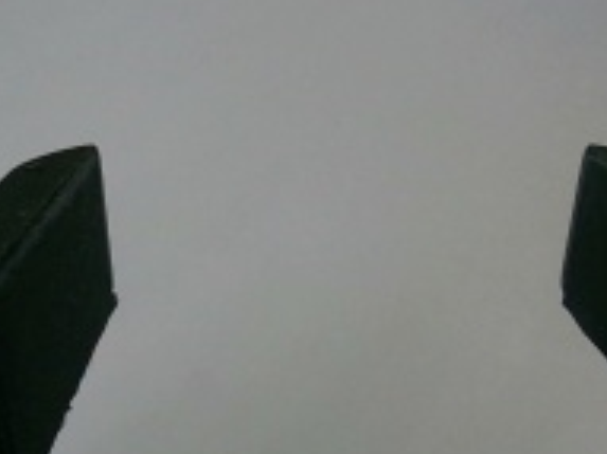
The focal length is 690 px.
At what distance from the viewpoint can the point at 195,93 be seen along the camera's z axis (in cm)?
35.7

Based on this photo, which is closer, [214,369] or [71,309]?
[71,309]

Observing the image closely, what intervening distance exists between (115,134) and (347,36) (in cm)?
15.3

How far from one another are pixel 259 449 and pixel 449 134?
0.189 meters

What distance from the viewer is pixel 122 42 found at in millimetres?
386

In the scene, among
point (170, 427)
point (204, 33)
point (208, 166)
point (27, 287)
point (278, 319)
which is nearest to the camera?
point (27, 287)

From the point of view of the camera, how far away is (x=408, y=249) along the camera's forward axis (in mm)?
290

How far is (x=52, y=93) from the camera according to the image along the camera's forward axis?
35.0 cm

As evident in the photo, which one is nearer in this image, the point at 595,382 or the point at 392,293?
the point at 595,382

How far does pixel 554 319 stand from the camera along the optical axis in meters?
0.268

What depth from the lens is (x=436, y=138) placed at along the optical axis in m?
0.342

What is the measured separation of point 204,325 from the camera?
0.258 metres

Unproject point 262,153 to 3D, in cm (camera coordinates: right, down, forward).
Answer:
(-2.0, -3.5, 32.7)

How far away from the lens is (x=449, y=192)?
1.033ft

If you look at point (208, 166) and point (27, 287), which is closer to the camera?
point (27, 287)

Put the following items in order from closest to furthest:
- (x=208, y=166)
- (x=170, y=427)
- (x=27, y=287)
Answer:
1. (x=27, y=287)
2. (x=170, y=427)
3. (x=208, y=166)

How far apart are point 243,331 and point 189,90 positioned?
154 mm

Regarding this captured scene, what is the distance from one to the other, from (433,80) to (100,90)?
0.177 meters

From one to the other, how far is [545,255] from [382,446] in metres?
0.115

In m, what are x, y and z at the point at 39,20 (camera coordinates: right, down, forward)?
(-0.154, -0.120, 0.398)

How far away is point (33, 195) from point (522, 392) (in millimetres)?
201

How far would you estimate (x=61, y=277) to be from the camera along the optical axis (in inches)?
3.47

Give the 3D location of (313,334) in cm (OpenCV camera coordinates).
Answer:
(0.3, 4.0, 25.7)
